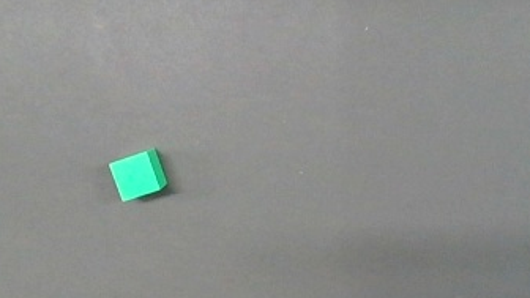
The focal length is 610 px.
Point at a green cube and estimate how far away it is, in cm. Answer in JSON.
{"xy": [138, 175], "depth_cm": 52.4}
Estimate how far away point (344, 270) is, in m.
0.564
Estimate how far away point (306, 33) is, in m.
0.527
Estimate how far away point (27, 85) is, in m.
0.547
